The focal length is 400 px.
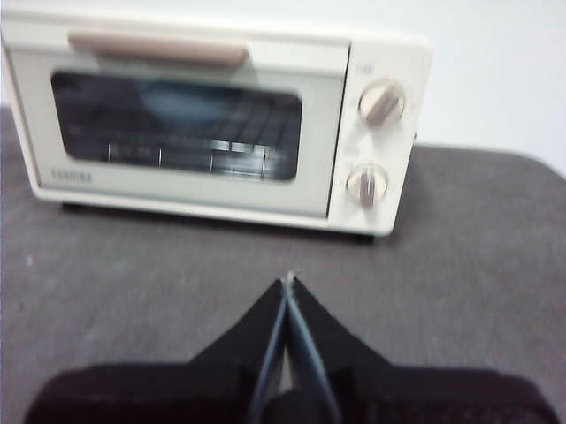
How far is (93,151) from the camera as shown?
0.376m

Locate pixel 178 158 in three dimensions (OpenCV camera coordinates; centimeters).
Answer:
(-10.6, -4.9, 37.7)

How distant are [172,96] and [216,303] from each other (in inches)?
7.12

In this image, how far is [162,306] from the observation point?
314 mm

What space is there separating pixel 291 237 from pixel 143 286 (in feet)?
0.506

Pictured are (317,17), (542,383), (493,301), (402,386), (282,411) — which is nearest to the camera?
(402,386)

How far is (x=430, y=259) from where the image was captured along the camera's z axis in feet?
1.322

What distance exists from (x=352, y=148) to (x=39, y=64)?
0.902 feet

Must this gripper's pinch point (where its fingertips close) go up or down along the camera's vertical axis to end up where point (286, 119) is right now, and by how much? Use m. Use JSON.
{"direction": "up", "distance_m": 0.106}

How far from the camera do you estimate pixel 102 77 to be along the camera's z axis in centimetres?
34.1

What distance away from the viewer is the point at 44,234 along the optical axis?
38.5cm

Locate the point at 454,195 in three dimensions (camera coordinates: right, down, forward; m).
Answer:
(0.224, -0.021, 0.546)

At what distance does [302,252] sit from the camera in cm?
39.5

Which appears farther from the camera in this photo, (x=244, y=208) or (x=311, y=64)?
(x=244, y=208)

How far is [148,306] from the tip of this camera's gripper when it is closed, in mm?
215

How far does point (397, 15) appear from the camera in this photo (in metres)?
0.652

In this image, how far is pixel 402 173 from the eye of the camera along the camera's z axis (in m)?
0.360

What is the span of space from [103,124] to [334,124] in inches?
8.25

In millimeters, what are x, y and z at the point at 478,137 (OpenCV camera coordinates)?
(351, -137, 749)

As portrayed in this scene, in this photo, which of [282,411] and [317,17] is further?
[317,17]

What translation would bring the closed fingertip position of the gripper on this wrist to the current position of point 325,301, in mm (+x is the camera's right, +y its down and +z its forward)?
(30, 51, 201)

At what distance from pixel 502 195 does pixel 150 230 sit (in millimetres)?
466

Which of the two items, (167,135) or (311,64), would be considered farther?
(167,135)

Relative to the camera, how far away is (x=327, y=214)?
38.9 cm

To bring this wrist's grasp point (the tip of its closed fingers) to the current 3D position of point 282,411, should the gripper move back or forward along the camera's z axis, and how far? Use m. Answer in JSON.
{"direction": "back", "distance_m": 0.026}

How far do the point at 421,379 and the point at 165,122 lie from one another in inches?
13.62

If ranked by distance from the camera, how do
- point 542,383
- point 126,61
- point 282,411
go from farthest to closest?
point 126,61, point 542,383, point 282,411
